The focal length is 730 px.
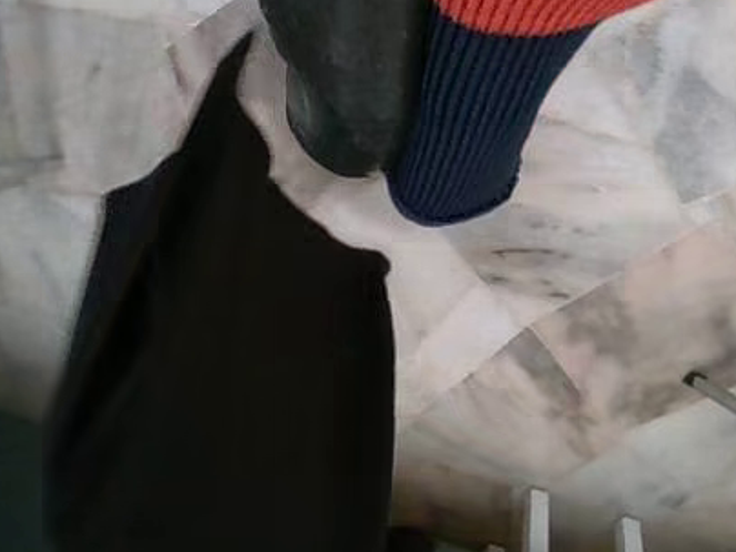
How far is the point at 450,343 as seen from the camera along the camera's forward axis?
117.7 cm

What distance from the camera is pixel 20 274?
128.4 centimetres

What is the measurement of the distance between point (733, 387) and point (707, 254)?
0.27 m

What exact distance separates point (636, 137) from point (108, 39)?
0.68 m

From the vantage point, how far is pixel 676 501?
1.33 meters

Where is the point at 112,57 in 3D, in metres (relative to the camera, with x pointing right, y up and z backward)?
(-0.338, 0.289, -0.950)

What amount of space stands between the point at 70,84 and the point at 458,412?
0.81 m

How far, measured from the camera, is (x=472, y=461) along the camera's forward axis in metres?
1.38

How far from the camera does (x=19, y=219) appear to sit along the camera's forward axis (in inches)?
46.89

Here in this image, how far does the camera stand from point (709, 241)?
94.0 cm

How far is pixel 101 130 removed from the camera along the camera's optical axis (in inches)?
40.69

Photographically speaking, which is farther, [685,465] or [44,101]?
[685,465]

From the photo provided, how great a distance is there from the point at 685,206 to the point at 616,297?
0.18 metres

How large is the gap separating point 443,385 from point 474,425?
0.11 meters

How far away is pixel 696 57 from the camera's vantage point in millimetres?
790

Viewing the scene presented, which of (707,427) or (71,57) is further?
(707,427)

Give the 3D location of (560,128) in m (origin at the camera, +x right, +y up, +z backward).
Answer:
(0.237, 0.182, -0.878)

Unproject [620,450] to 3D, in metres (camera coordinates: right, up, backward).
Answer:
(0.437, -0.302, -1.266)

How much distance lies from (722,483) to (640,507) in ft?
0.53

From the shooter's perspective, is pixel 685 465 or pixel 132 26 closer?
pixel 132 26

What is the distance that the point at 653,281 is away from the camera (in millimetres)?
1004
